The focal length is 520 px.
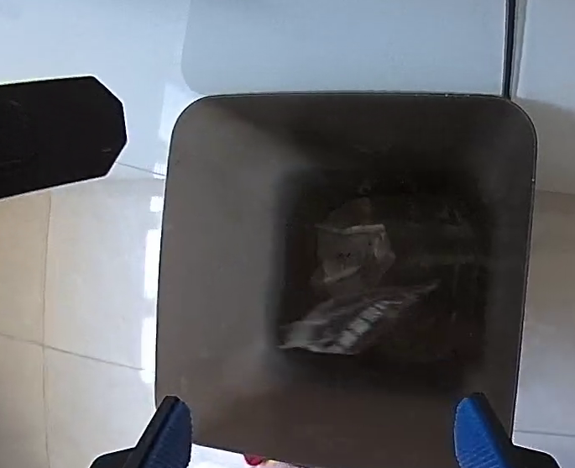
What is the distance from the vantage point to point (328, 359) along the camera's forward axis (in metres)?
0.251

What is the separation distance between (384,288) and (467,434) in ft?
0.477

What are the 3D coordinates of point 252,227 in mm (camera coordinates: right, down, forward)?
(-19, -4, 272)

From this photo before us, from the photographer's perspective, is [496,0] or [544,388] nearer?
[496,0]

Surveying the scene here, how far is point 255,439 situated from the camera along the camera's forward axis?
0.262 meters

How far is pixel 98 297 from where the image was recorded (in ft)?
2.581

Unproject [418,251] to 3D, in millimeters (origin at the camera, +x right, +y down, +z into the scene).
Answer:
(63, 8, 242)

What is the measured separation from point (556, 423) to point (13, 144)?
626 millimetres

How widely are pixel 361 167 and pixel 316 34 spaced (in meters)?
0.083

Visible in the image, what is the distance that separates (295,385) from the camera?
0.840 ft

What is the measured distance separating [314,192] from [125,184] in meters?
0.577

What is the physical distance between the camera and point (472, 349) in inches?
8.83

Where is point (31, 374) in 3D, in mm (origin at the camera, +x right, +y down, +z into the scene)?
(-479, 249, 849)

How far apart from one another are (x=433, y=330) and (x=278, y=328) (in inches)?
3.13

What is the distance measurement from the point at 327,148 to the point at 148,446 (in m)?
0.195

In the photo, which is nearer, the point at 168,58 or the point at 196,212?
the point at 168,58

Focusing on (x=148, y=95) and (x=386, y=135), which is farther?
(x=148, y=95)

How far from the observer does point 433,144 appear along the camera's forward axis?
241mm

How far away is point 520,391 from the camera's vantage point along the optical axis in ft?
1.793

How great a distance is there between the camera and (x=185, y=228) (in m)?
0.280

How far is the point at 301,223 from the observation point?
265mm

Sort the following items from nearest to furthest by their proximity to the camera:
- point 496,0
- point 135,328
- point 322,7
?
point 496,0, point 322,7, point 135,328

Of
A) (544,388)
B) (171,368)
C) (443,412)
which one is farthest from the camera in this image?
(544,388)
